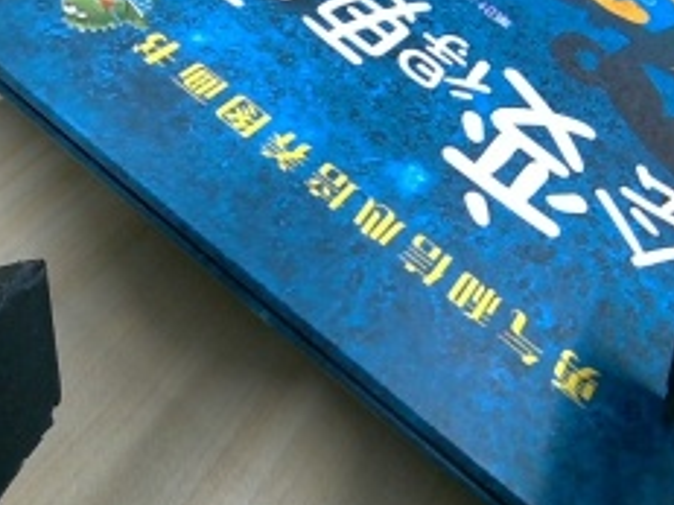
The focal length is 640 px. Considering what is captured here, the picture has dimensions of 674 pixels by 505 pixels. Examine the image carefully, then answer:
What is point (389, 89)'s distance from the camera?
0.119 metres

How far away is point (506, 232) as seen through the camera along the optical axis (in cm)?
10.6

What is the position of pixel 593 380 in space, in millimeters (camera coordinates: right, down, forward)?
(38, 19, 95)

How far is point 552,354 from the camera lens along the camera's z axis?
0.314 feet

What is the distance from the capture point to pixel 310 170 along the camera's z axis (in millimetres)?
100

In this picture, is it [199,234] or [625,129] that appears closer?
[199,234]

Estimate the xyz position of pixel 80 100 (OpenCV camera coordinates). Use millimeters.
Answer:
(-39, -23, 94)

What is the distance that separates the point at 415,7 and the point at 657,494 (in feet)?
0.350

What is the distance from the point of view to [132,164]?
91 millimetres

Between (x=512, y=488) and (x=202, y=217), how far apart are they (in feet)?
0.181

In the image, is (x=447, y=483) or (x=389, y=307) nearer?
(x=389, y=307)

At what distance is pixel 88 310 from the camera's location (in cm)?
12.8

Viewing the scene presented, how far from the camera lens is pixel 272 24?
120mm

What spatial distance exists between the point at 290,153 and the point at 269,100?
11 millimetres

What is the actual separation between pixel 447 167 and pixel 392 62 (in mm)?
29

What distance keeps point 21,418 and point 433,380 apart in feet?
0.171

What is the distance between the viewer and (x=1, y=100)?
0.480 feet

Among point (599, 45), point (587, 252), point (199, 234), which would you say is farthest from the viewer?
point (599, 45)

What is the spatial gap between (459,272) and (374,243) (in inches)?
0.55

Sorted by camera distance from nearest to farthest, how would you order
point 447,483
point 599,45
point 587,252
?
point 587,252 → point 447,483 → point 599,45

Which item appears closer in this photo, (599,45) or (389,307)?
(389,307)

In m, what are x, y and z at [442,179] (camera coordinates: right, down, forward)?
(0.018, -0.012, 0.108)

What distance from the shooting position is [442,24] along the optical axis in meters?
0.142
